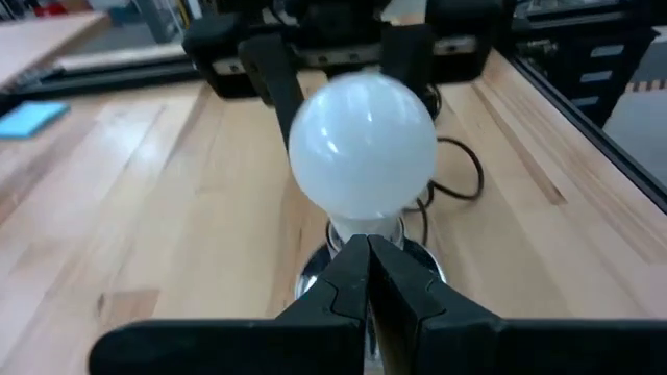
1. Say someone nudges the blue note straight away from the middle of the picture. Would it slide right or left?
left
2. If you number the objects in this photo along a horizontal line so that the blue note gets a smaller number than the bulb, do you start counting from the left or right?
left
